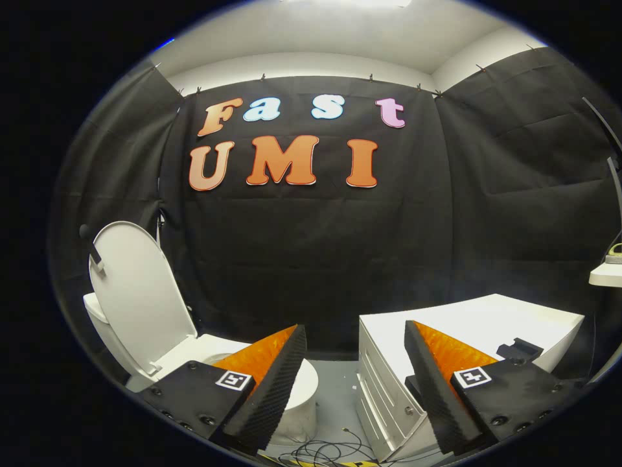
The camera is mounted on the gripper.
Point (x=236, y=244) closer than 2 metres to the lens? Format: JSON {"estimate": true}
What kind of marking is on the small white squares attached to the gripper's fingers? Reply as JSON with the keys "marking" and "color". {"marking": "square fiducial-style tag pattern", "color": "black on white"}
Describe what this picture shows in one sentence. Two black and orange gripper fingers reach into a space with a white toilet on the left, a white cabinet on the right, cables on the floor, and colorful letters on a black curtain behind.
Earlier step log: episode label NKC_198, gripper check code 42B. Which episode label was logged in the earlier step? NKC_198
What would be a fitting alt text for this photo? Wide-angle view from a gripper facing a white toilet and a white cabinet in a black-curtained space.
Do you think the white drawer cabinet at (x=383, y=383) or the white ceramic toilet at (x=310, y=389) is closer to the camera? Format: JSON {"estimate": "white drawer cabinet"}
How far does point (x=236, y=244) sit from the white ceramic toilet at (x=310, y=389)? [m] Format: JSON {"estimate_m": 0.943}
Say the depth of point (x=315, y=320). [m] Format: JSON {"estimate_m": 1.146}
